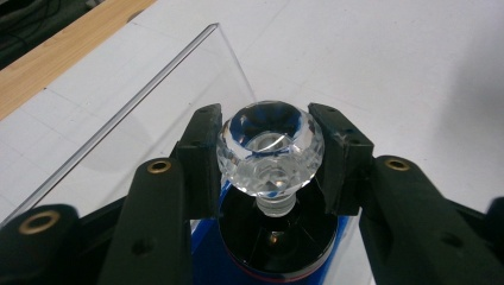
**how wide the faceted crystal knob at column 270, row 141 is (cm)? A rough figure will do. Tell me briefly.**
Edge to edge, the faceted crystal knob at column 270, row 141 spans 4 centimetres.

